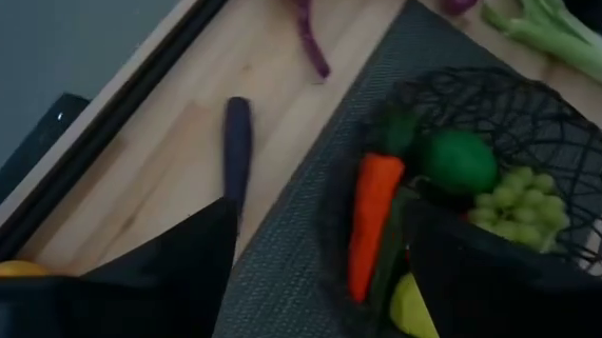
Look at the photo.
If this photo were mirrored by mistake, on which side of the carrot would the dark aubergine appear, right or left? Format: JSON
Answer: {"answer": "right"}
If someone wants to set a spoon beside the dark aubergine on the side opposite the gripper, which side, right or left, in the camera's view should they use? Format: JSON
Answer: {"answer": "left"}
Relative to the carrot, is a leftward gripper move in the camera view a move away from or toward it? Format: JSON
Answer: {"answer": "away from"}
